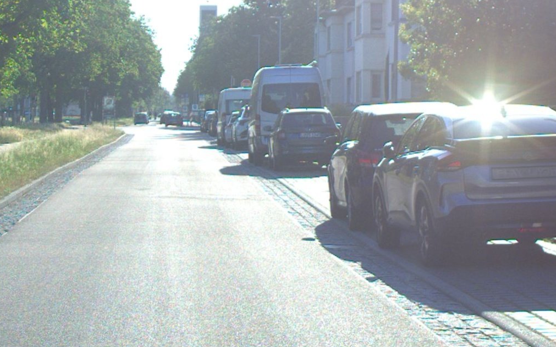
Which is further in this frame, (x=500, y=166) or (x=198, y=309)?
(x=500, y=166)

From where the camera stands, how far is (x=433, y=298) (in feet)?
51.3

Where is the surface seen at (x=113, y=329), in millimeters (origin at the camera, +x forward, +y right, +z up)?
(12710, -1112, -1048)

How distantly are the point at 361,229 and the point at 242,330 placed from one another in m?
11.9

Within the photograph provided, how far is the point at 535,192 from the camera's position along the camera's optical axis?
17.7 m

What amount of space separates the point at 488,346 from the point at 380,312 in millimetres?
2032

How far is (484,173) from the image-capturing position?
1768 cm

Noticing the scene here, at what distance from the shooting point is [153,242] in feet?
70.2

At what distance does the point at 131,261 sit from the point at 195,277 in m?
1.95

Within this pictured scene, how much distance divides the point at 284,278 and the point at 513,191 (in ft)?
7.77

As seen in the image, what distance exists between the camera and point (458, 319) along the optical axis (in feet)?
46.2

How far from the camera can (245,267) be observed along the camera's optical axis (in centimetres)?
1817

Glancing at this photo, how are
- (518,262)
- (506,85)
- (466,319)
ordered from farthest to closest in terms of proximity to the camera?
1. (506,85)
2. (518,262)
3. (466,319)

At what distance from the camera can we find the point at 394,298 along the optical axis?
15.5m

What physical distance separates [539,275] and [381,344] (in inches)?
209

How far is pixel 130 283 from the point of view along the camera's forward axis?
16114 mm

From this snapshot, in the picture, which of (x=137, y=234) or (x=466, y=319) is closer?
(x=466, y=319)

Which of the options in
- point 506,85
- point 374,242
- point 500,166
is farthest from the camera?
point 506,85

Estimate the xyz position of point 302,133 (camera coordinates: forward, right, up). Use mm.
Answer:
(44165, 561, 927)

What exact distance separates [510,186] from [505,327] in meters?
4.28

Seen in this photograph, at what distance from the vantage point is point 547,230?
17696mm

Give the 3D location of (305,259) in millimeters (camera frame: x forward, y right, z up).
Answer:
(19168, 275, -874)

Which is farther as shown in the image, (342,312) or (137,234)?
(137,234)
